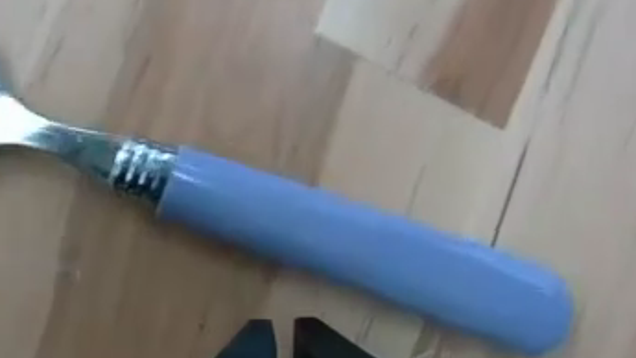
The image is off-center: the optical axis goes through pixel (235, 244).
- Give three numbers, x, y, z, in centimetres: the position of the purple-blue handle relative to the camera, with axes x right, y down, z forward.
= (4.5, 0.8, 11.1)
